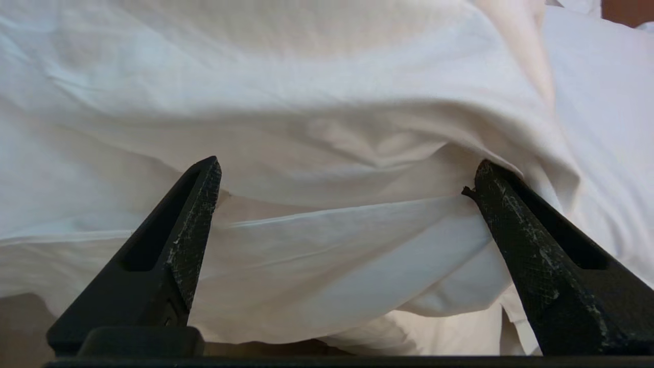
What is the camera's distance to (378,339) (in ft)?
1.57

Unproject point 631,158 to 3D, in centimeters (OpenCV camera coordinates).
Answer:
(51.7, -4.3, 55.5)

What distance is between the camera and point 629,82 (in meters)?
0.66

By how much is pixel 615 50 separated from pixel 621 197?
0.40 meters

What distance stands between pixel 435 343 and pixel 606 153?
43.4cm

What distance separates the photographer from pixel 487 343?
1.973ft

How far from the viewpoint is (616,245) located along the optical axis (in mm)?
504

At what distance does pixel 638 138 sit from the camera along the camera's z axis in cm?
58.3

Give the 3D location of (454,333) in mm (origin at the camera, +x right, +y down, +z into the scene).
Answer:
(204, 241, 528)

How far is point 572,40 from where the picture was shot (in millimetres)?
714

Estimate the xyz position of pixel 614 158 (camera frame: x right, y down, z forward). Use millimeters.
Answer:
(485, -43, 551)

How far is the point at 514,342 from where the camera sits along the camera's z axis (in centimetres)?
75.7

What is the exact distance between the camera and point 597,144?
0.57 metres

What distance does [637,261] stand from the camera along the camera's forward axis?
0.50 metres
